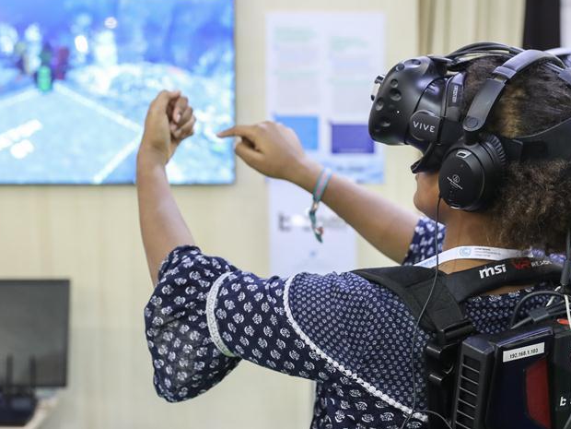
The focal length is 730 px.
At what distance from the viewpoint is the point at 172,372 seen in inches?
42.7

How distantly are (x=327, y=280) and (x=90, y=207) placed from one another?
1766mm

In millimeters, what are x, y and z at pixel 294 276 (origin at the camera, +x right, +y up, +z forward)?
(13, -90, 1070)

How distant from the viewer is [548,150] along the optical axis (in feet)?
3.10

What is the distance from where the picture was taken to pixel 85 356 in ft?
8.70

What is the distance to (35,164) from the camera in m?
2.57

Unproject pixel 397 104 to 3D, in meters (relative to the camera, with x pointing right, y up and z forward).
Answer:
(0.17, 0.16, 1.08)

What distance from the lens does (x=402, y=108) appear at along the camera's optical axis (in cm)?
107

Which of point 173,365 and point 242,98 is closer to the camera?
point 173,365

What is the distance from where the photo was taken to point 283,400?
106 inches

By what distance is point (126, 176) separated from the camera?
102 inches

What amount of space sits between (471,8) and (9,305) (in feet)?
6.64

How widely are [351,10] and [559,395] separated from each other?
193 cm

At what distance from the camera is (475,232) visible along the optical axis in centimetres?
104

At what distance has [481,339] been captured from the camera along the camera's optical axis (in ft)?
2.98

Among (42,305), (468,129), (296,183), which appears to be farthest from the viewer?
(42,305)

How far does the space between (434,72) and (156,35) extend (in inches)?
66.8

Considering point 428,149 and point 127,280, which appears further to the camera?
point 127,280

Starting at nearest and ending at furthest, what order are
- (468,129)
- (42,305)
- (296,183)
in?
(468,129), (296,183), (42,305)

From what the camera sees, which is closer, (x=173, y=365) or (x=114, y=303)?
(x=173, y=365)

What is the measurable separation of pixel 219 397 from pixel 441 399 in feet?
5.93

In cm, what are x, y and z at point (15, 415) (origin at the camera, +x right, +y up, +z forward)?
(-85, -63, 229)

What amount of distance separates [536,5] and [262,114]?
2473mm
